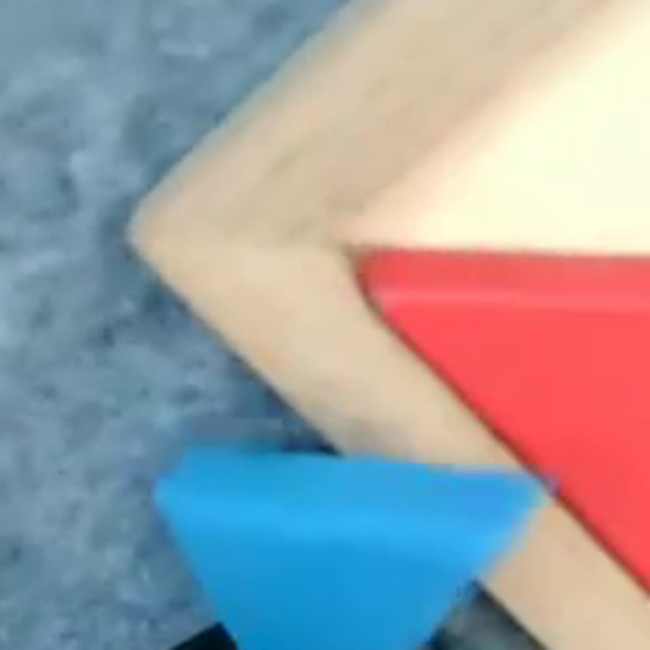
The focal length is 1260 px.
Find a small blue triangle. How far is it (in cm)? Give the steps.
Position in the image: (330, 562)
Edge pixels: (230, 449), (437, 627)
Size in the image = √((437 - 230)² + (627 - 449)²) = 273 px
Physical size ≈ 2.2 cm
Depth = focal length × physical size / size in the image = 1260 × 2.2 / 273 = 10.2 cm
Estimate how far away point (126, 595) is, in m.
0.113
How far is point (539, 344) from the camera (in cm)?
9.2
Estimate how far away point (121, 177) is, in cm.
9.4
